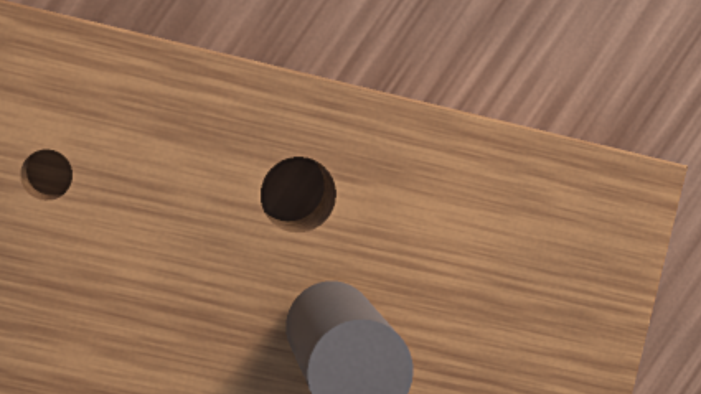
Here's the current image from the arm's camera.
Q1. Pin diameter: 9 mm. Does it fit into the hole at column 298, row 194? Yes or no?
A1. yes

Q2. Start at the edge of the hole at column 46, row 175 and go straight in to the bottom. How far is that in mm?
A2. 9

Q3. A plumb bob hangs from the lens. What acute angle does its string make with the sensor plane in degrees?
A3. 79

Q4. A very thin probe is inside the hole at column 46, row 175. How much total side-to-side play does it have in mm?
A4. 9

